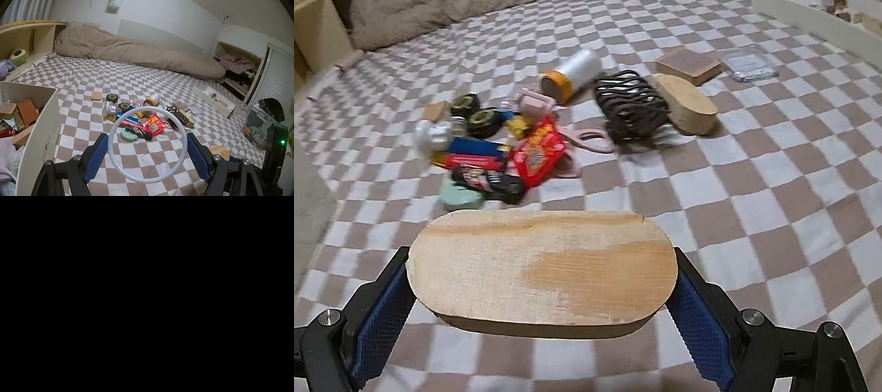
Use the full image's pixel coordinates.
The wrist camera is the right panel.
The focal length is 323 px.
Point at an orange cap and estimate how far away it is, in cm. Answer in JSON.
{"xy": [562, 87], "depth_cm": 37.5}
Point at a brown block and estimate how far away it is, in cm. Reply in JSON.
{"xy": [689, 64], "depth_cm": 36.8}
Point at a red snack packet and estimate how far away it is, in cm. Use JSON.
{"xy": [538, 157], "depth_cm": 30.4}
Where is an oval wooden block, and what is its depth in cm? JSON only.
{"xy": [543, 273], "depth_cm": 9.0}
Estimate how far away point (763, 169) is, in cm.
22.6
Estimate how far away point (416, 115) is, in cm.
51.2
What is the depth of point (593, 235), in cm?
9.7
